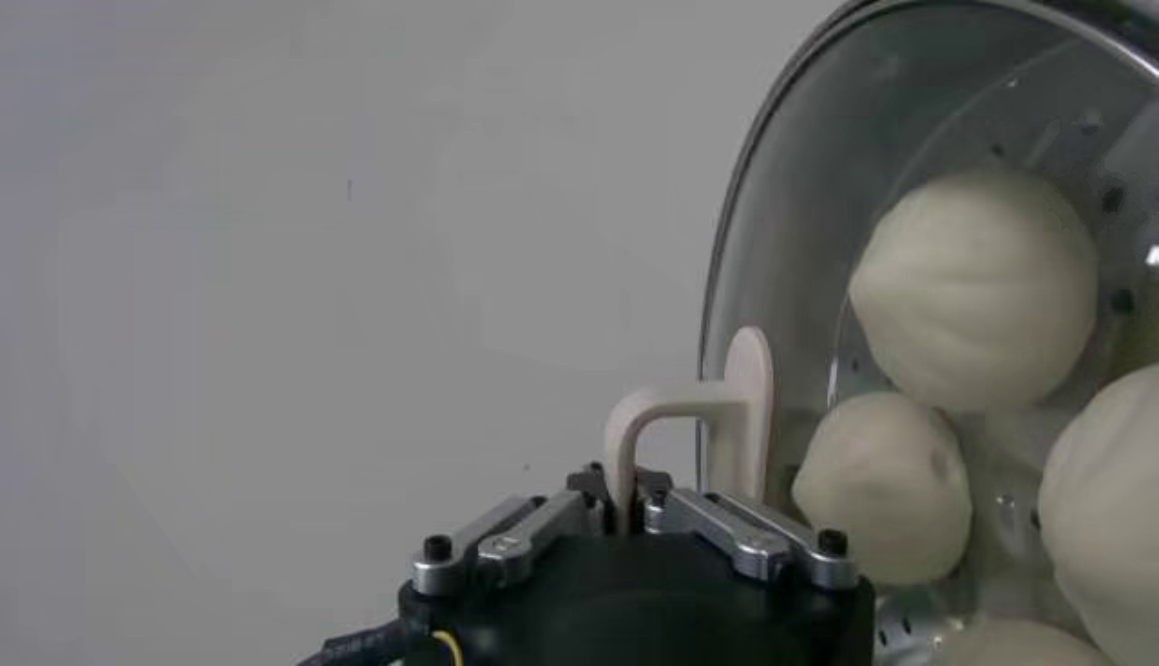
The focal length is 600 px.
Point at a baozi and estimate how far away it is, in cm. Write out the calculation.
Location: (977, 286)
Opposite edges: (921, 405), (1034, 180)
Size in pixels = √((1034 - 921)² + (405 - 180)²) = 252 px
Real size ≈ 7.8 cm
Depth = focal length × real size / size in pixels = 600 × 7.8 / 252 = 18.6 cm
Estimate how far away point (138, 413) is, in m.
0.476
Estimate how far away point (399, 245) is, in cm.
46.6
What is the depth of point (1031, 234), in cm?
17.0
